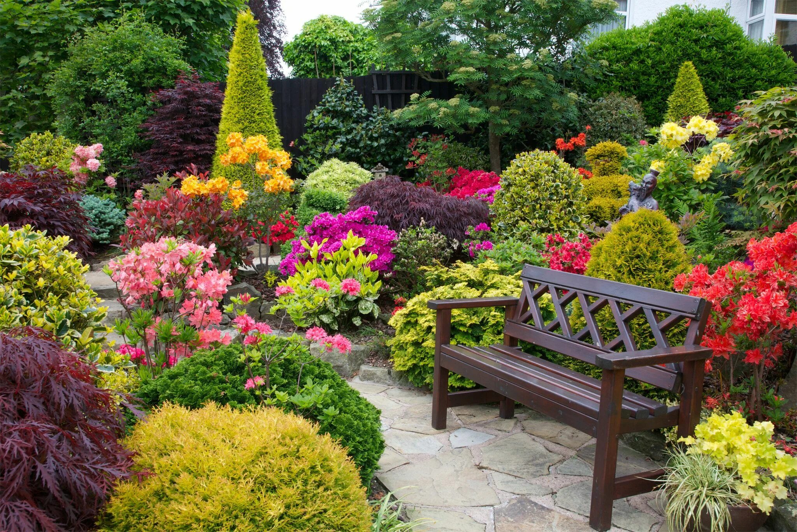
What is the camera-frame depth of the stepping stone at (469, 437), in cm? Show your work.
Opposite edges: (450, 441), (493, 435)
Actual size across the view: about 26.3 cm
Size in pixels = sqrt((493 - 450)^2 + (441 - 435)^2) = 43 px
Focal length: about 580 px
Distance from the camera = focal length * actual size / size in pixels = 580 * 26.3 / 43 = 354.7 cm
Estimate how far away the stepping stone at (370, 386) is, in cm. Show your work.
Opposite edges: (348, 383), (383, 391)
Actual size across the view: about 27.5 cm
Size in pixels = sqrt((383 - 348)^2 + (391 - 383)^2) = 36 px
Distance from the camera = focal length * actual size / size in pixels = 580 * 27.5 / 36 = 443.1 cm
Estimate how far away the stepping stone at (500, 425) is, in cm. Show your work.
Opposite edges: (484, 424), (515, 424)
Actual size across the view: about 19.4 cm
Size in pixels = 515 - 484 = 31 px
Distance from the camera = focal length * actual size / size in pixels = 580 * 19.4 / 31 = 363.0 cm
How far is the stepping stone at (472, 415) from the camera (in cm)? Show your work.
Opposite edges: (454, 413), (498, 409)
Actual size across the view: about 29.9 cm
Size in pixels = sqrt((498 - 454)^2 + (413 - 409)^2) = 44 px
Distance from the camera = focal length * actual size / size in pixels = 580 * 29.9 / 44 = 394.1 cm
